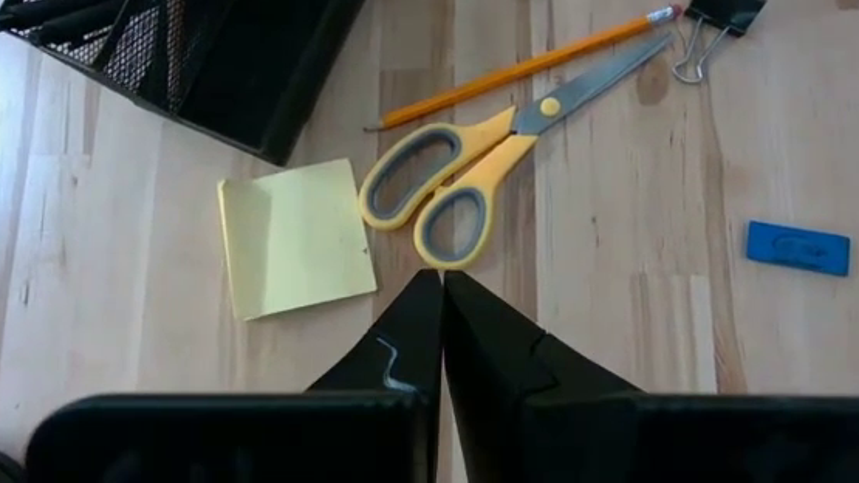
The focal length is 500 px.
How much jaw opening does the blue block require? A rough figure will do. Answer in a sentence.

The true width of the blue block is 2 cm.

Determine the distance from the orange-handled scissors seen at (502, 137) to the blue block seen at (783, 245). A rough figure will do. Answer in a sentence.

The orange-handled scissors seen at (502, 137) and the blue block seen at (783, 245) sit about 15 cm from each other.

